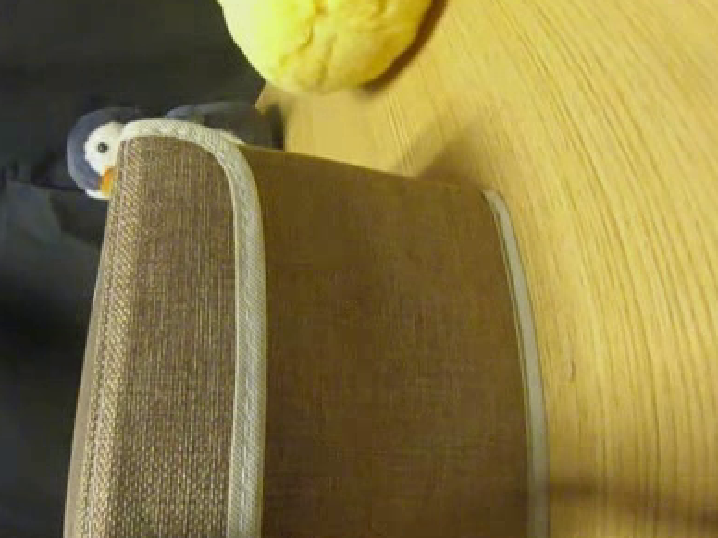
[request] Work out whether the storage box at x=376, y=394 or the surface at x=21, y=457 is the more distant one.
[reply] surface at x=21, y=457
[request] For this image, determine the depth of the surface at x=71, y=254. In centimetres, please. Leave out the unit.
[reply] 96
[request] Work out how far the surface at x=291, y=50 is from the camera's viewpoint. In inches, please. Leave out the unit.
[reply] 13
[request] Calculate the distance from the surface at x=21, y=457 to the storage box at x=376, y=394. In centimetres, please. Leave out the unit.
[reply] 81
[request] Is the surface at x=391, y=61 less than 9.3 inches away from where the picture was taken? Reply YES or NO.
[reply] NO.
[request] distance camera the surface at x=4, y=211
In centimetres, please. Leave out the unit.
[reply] 95
